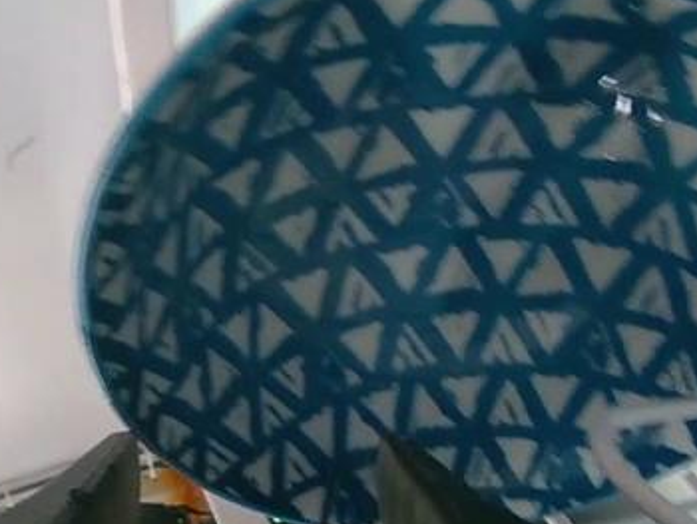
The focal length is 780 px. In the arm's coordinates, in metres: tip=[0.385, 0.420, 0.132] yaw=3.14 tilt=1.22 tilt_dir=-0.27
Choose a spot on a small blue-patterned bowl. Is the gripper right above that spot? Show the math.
Small blue-patterned bowl: pixel (476, 204)
Where the gripper would land: (442, 388)
Offset right in the image ≈ -0.015 m (measured in the arm's xy plane; from this camera angle, the point appears right of the landing spot)
Offset up in the image ≈ 0.032 m
Image right, in the arm's axes = (cos(yaw), sin(yaw)) = (cos(3.14), sin(3.14)) = (-1.000, 0.002)
Image up, in the arm's axes = (-sin(yaw), cos(yaw)) = (-0.002, -1.000)
Move = offset right × image right + offset up × image up = -0.015 × (-1.000, 0.002) + 0.032 × (-0.002, -1.000) = (0.015, -0.032) m
Goal = tip + move = (0.385, 0.420) + (0.015, -0.032) = (0.400, 0.388) m
Length of the move = √(0.015² + (-0.032)²) = 0.035 m
Lined up (within 0.02 m)? 0.035 ≥ 0.02, so no
